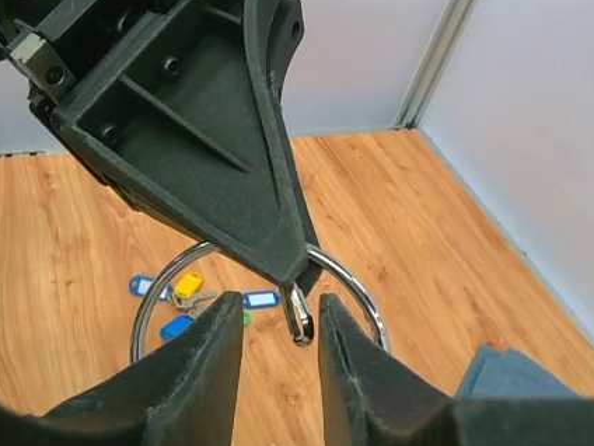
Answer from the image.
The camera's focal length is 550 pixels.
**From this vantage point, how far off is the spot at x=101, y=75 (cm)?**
16.8 centimeters

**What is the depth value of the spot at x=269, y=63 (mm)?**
195 millimeters

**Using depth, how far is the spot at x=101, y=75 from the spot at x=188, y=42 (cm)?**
3.1 centimeters

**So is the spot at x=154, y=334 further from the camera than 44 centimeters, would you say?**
yep

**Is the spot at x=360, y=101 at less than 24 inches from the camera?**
nope

